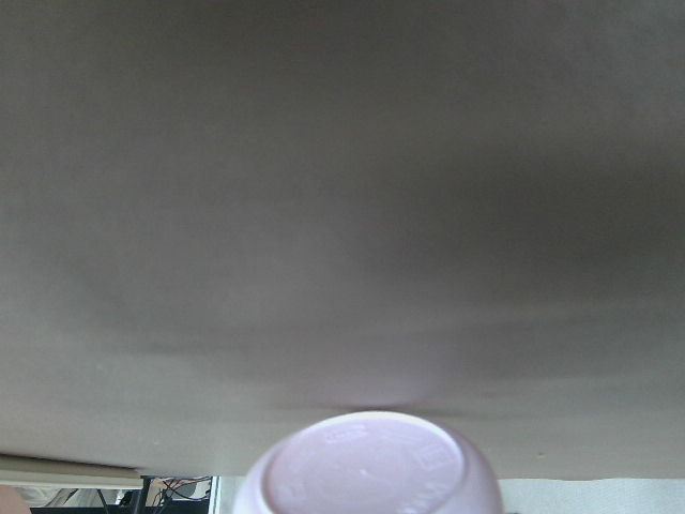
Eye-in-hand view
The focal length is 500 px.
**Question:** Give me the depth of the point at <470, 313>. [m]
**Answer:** about 0.067 meters

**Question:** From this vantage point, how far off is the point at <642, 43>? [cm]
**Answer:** about 2.7 centimeters

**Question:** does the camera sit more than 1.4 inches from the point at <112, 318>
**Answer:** yep

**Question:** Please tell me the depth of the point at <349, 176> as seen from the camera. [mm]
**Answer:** about 39 millimeters

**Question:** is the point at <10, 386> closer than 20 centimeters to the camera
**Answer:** yep

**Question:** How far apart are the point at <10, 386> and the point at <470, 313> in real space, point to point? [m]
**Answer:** about 0.108 meters

